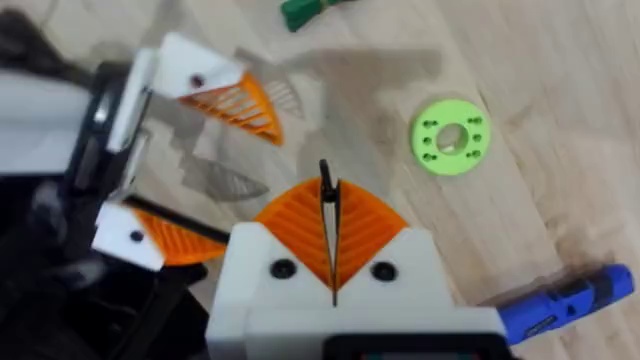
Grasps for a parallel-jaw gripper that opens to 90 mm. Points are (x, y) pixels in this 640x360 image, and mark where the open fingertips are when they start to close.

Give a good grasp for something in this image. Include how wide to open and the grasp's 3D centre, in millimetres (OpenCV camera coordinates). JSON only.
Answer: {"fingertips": [[422, 174], [446, 136]], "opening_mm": 53, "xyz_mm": [131, -22, 440]}

